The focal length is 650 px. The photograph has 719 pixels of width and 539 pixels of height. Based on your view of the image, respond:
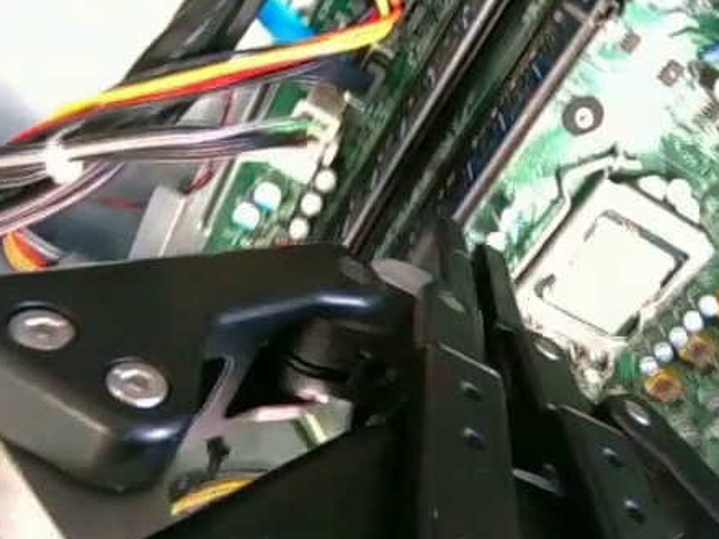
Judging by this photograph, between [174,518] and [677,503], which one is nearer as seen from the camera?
[174,518]

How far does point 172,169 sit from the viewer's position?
216 mm

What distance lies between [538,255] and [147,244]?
129 millimetres

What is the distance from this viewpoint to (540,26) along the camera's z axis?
0.559 ft

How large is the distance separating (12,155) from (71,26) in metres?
0.08

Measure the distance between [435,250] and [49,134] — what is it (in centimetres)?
8.7

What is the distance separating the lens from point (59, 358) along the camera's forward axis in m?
0.07

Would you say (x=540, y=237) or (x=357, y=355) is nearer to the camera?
(x=357, y=355)

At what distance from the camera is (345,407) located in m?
0.19

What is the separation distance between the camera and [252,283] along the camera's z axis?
10.1 centimetres

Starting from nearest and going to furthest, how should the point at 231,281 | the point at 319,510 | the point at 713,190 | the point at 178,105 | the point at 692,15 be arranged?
the point at 319,510 → the point at 231,281 → the point at 178,105 → the point at 692,15 → the point at 713,190

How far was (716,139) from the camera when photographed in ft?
0.61

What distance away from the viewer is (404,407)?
9.6 centimetres

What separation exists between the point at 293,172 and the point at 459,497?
4.60 inches

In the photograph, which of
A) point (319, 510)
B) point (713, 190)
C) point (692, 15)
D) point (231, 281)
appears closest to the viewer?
point (319, 510)

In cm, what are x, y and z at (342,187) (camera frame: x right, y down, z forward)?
(-0.5, -2.4, 19.4)

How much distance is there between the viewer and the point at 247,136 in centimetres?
15.5

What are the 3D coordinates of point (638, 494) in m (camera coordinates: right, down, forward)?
(0.038, 0.031, 0.084)

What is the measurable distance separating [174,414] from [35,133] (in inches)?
3.89

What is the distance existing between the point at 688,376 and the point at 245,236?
0.17 m

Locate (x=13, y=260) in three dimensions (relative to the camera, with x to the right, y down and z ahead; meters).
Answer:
(-0.098, -0.002, 0.191)

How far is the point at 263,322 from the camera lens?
0.10 metres

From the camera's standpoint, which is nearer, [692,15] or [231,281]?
[231,281]
